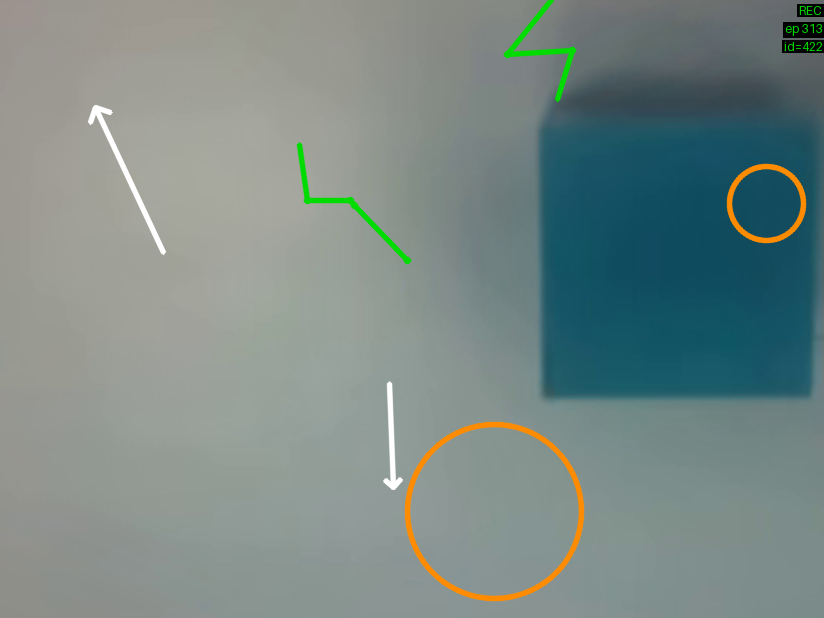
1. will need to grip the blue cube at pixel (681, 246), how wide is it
0.039 metres
